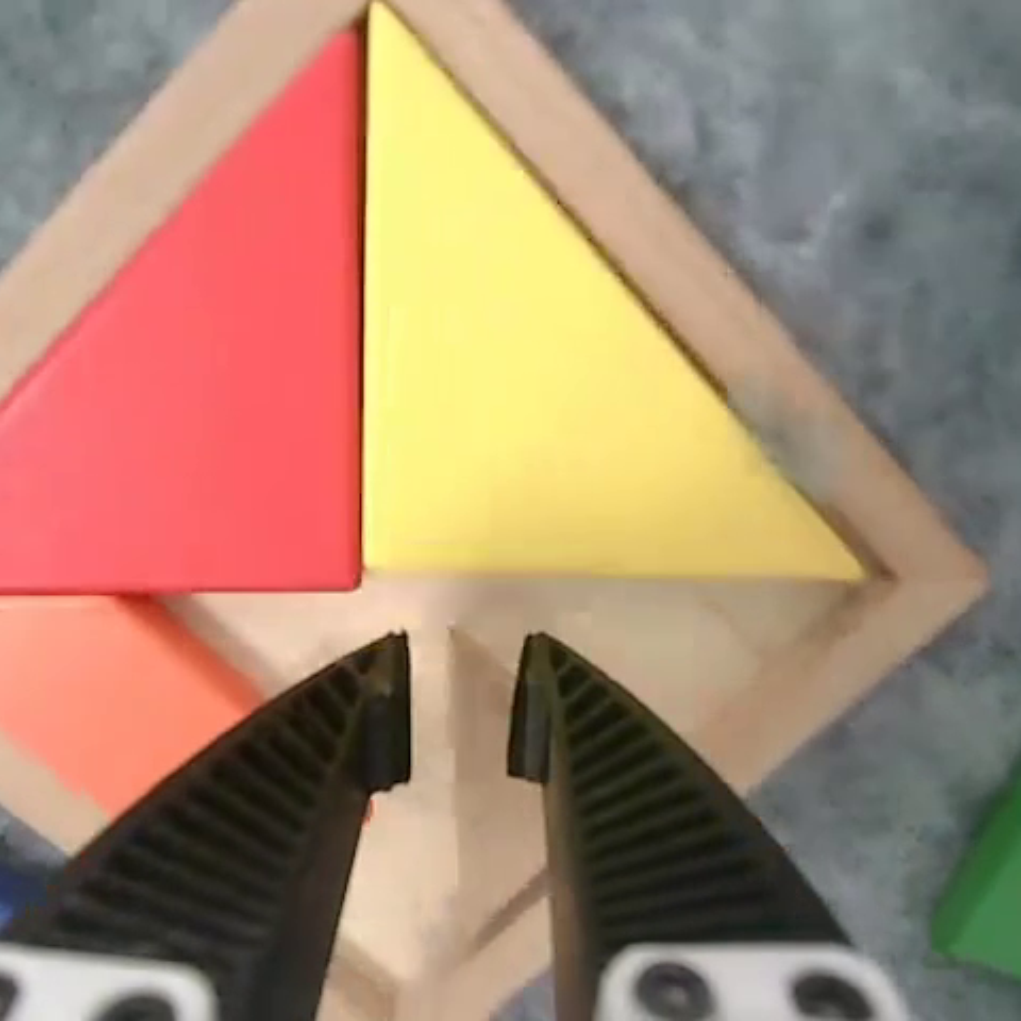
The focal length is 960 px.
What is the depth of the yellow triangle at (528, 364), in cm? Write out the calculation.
True size ≈ 4.5 cm
Edges: (364, 503), (623, 285)
Apparent size = √((623 − 364)² + (503 − 285)²) = 339 px
Distance from the camera = focal length × true size / apparent size = 960 × 4.5 / 339 = 12.7 cm
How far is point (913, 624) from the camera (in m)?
0.141
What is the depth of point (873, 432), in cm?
14.0
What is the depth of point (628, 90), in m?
0.128
